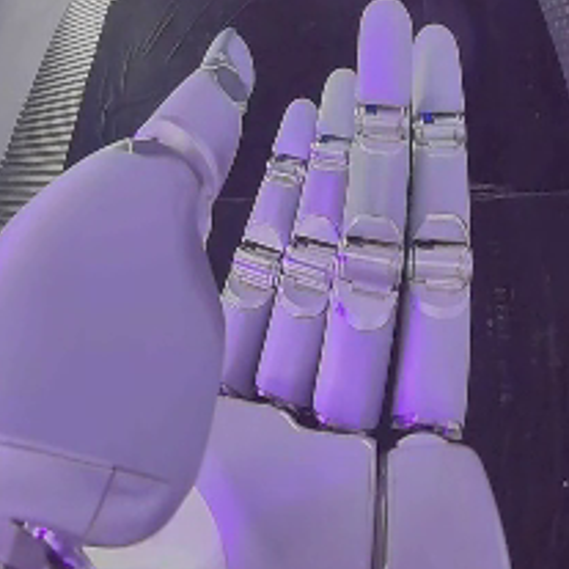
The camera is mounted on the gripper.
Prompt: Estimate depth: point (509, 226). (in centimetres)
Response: Looks like 72.6 centimetres.

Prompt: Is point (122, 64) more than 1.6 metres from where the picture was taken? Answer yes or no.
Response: No.

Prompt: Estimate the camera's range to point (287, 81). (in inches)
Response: Close to 35.5 inches.

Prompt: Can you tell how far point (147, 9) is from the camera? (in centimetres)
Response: Depth: 112.8 centimetres.

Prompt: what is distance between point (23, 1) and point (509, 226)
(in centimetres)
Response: Roughly 240.9 centimetres in a straight line.

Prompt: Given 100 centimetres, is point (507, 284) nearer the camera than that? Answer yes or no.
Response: Yes.

